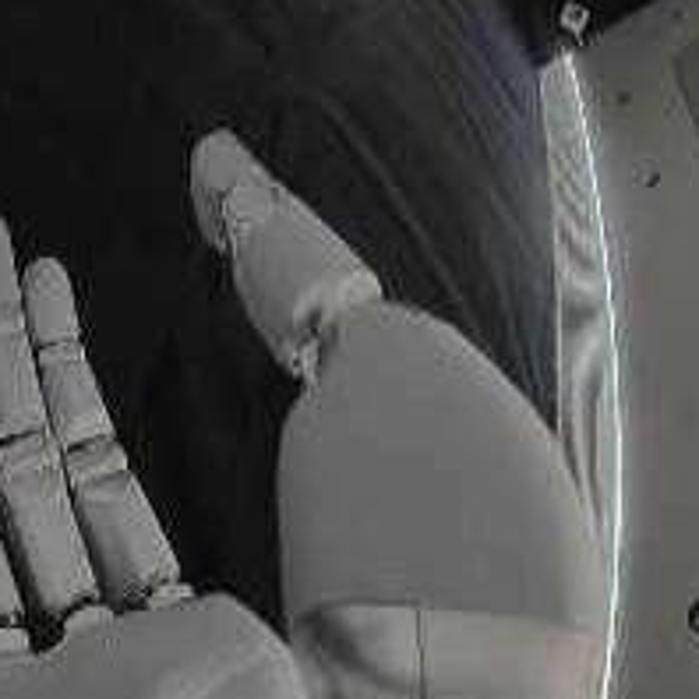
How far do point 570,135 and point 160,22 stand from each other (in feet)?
8.818

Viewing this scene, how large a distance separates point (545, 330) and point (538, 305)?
0.234 ft

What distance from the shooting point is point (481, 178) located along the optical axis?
1.401m

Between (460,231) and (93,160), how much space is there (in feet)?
2.977

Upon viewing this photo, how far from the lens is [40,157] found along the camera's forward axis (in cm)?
40.7

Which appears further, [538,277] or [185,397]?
[538,277]

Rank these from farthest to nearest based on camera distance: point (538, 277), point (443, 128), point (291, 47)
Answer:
1. point (538, 277)
2. point (443, 128)
3. point (291, 47)

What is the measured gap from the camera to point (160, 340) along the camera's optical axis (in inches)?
19.12

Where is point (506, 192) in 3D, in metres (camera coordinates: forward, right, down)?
(1.587, 0.547, -0.410)

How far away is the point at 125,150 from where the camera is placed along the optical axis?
0.491 meters

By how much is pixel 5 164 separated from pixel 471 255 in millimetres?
1043

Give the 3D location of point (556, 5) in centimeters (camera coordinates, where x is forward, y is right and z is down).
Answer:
(289.2, 152.7, -179.5)

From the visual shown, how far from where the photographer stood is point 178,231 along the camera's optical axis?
20.86 inches

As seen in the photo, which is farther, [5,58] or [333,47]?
[333,47]

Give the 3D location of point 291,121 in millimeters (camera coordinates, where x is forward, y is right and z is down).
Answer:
(741, -84, -296)

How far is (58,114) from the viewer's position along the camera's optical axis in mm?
430

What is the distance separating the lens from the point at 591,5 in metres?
2.835

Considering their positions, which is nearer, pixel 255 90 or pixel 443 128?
pixel 255 90

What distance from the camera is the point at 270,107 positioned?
708 mm

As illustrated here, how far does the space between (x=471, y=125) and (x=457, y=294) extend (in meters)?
0.617

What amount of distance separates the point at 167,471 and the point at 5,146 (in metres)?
0.327

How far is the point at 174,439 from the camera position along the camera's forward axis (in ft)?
1.566

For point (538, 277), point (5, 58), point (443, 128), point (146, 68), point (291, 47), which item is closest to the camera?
point (5, 58)
